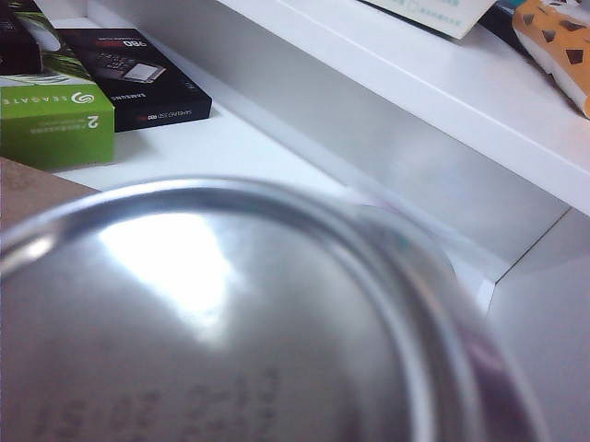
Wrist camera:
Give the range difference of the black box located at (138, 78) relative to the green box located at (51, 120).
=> 11.3 centimetres
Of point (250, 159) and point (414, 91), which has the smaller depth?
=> Point (414, 91)
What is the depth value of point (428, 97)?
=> 22.1 centimetres
